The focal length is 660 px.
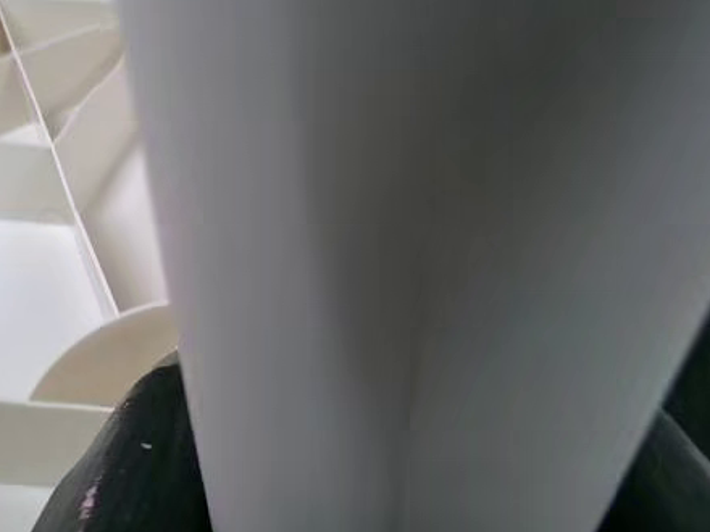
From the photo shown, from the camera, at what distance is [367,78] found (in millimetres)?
46

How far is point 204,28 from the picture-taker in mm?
48

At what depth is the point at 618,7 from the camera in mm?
44

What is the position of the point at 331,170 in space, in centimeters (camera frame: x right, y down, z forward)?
(-0.2, -0.7, 4.9)

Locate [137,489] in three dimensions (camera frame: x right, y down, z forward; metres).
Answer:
(-0.019, 0.020, 0.055)

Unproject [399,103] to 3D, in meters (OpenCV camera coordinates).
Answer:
(0.003, -0.011, 0.046)

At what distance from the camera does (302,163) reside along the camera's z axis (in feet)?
0.161

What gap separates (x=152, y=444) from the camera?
0.059 meters

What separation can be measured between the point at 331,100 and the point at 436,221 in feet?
0.038

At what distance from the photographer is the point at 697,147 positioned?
50 mm

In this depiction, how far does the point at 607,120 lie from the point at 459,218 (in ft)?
0.039

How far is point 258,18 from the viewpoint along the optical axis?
0.150 feet

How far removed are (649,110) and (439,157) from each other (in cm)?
1.5

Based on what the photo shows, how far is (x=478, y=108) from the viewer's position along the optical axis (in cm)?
4.6

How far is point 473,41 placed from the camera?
0.044m

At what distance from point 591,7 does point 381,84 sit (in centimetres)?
1.4
